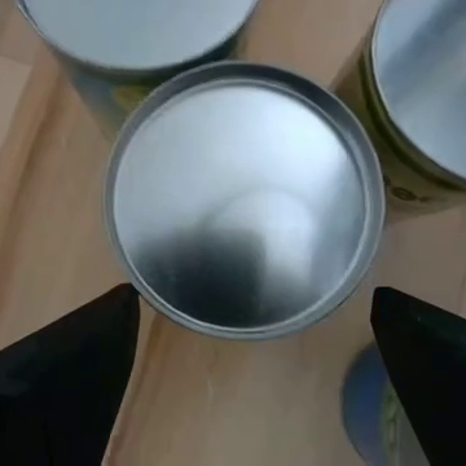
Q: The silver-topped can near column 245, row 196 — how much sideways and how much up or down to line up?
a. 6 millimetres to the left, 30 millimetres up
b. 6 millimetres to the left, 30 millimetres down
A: a
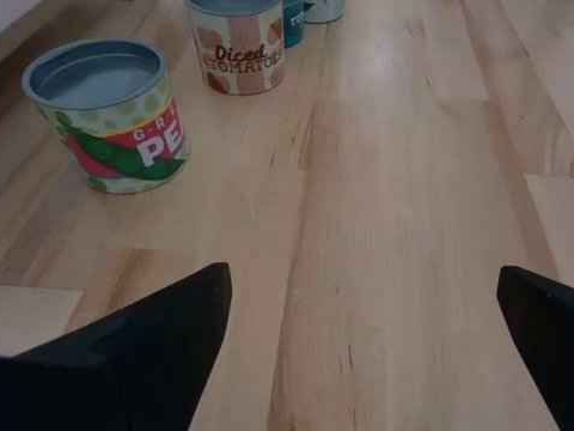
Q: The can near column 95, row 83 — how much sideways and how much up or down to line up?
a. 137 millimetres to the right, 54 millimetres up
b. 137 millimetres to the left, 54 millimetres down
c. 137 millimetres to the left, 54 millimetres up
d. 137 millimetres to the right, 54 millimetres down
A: c
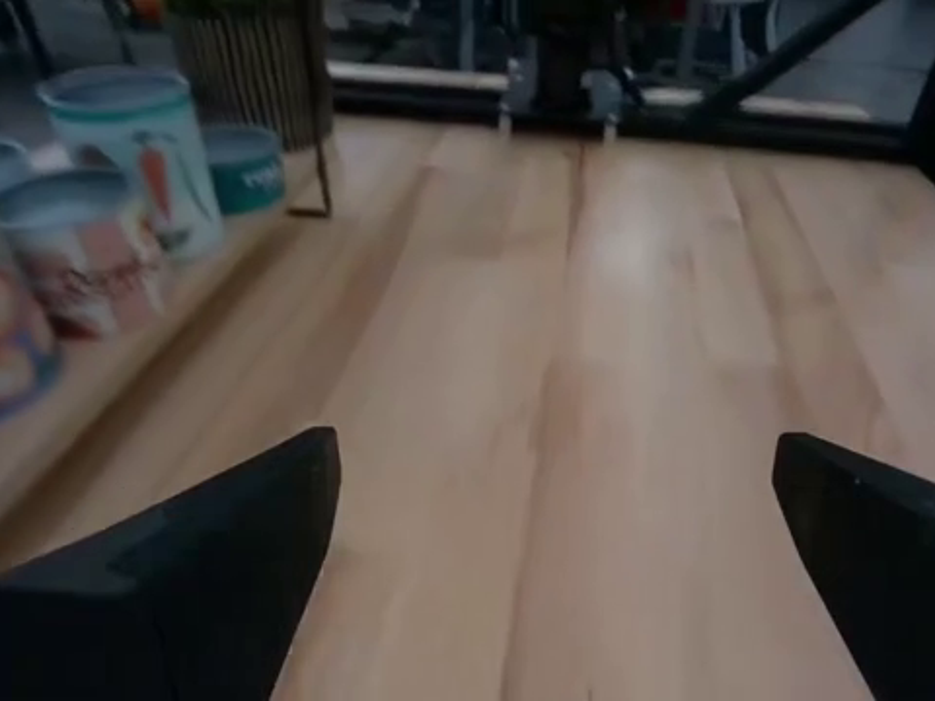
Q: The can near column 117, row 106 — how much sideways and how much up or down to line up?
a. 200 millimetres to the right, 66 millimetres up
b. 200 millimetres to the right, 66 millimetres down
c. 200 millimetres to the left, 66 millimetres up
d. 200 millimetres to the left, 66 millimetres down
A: c
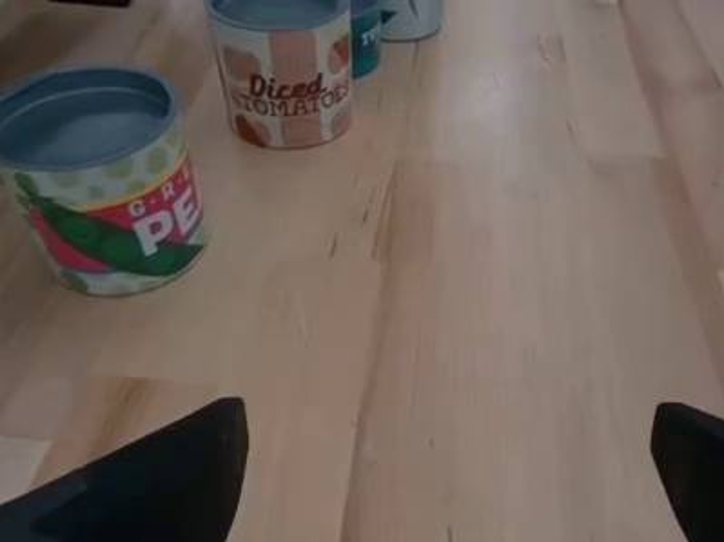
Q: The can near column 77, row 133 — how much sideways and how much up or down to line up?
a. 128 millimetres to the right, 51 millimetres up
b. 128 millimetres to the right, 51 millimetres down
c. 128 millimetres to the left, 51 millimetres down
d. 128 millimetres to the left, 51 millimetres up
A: d
